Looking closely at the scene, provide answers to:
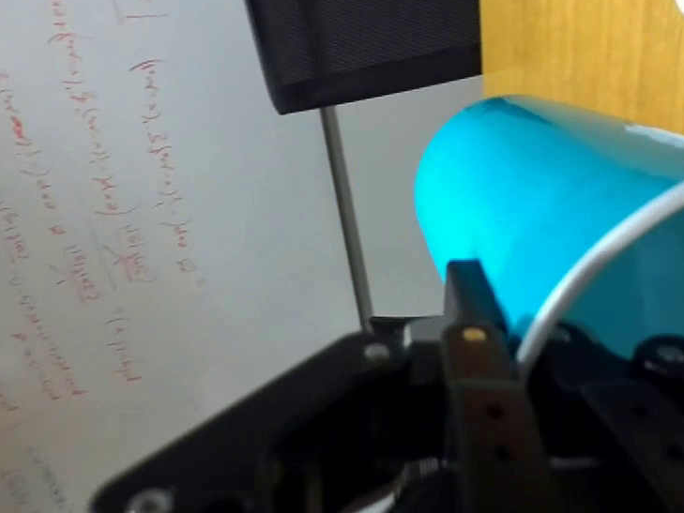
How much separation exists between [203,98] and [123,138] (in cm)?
21.3

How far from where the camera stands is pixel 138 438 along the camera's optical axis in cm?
205.2

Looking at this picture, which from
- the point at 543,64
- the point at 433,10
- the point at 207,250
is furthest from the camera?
the point at 207,250

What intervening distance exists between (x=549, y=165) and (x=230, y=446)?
0.315ft

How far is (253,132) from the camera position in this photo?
162.7cm

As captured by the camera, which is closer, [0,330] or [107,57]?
[107,57]

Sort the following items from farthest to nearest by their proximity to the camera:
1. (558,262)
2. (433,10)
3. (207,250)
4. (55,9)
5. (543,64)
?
1. (207,250)
2. (55,9)
3. (433,10)
4. (543,64)
5. (558,262)

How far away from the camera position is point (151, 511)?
86mm

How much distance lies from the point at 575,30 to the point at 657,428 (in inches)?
22.45

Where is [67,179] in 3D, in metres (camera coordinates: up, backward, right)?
(0.185, -1.645, -0.655)

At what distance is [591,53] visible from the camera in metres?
0.580

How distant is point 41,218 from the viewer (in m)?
1.689

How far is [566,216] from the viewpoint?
0.133 meters

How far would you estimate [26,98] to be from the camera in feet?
5.051

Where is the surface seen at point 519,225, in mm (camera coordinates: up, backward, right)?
(7, -147, 38)

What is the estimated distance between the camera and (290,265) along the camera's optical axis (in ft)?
5.956

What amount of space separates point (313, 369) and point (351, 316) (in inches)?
71.02

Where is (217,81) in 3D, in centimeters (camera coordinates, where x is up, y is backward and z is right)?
(40.0, -155.6, -28.4)

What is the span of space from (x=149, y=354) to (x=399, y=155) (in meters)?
0.876

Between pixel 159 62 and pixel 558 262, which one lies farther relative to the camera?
pixel 159 62

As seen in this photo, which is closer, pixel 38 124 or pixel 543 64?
pixel 543 64

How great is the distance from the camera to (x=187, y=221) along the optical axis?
1726 mm

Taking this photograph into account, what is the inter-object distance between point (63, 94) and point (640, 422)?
1641 mm
